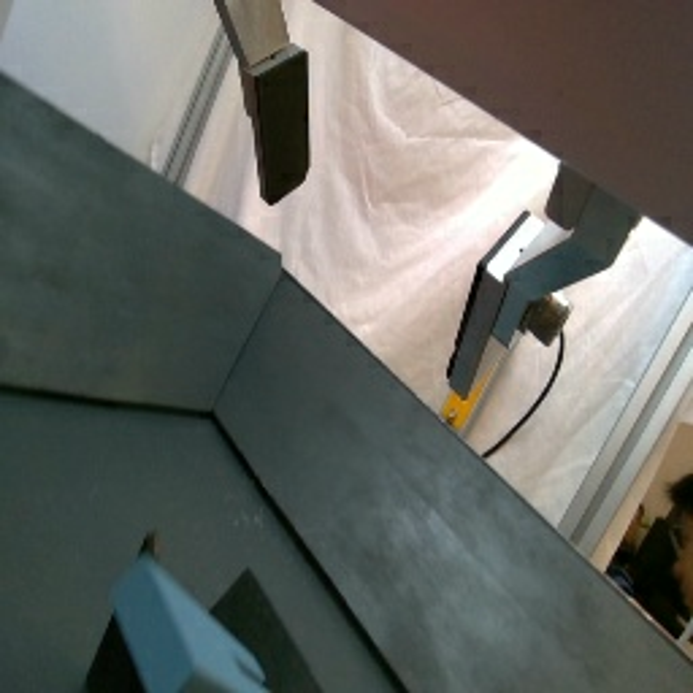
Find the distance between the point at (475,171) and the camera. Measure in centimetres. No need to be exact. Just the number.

64

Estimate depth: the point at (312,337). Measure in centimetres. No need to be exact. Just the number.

59

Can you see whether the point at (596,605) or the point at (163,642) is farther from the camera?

point at (596,605)

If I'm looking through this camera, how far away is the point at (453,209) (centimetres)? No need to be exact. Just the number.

65

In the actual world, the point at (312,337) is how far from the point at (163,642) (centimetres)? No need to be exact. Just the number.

45

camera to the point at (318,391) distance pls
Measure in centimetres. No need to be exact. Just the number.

54

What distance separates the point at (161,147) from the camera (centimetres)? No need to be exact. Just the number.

98

